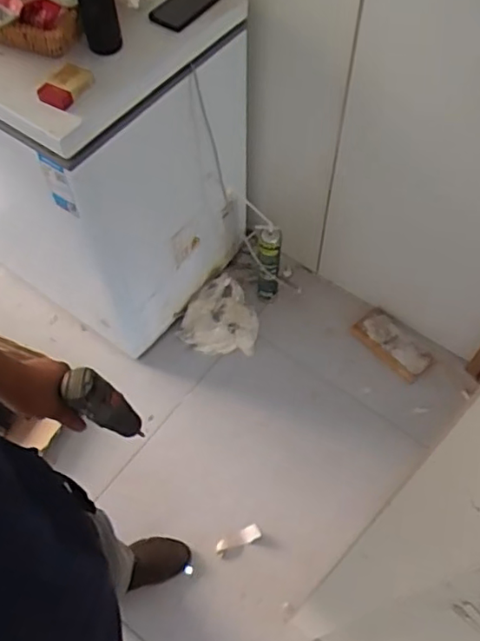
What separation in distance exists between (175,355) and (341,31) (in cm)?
98.4

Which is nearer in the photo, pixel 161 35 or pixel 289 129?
pixel 161 35

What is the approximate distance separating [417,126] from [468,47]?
278 mm

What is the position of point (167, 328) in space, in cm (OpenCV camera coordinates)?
(-21.7, 2.4, 178.4)

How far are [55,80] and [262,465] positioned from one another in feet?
3.40

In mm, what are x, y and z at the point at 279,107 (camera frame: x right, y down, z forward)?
(99, -538, 1491)

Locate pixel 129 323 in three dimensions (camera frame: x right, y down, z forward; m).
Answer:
(-0.305, 0.008, 1.664)

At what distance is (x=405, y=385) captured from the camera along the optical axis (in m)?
1.71

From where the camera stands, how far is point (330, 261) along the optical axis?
1.84 meters

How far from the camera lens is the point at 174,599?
1469 mm

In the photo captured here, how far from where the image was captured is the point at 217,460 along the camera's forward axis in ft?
5.22

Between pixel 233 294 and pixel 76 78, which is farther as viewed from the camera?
pixel 233 294

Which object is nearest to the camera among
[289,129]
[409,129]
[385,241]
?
[409,129]

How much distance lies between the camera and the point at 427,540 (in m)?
0.40

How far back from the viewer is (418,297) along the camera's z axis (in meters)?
1.79

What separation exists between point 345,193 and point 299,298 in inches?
15.03

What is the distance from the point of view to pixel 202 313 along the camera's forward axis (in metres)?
1.77

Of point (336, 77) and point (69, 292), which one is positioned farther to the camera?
point (69, 292)

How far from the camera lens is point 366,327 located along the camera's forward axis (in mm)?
1785

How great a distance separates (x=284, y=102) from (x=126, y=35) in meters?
0.45

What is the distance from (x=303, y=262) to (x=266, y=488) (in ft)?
2.37

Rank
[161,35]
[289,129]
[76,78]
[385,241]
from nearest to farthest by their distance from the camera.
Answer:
1. [76,78]
2. [161,35]
3. [289,129]
4. [385,241]

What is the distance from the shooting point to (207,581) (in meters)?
1.49
